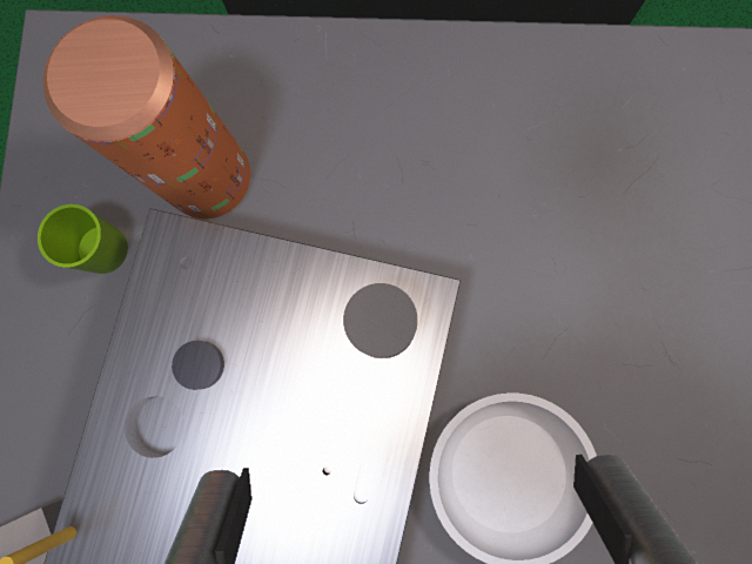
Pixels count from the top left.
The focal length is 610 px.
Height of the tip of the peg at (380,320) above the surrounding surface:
3.2 cm
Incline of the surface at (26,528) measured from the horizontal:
0 deg
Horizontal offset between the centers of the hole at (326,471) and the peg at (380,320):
7.4 cm
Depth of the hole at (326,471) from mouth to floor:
0.9 cm
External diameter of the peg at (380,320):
3.3 cm
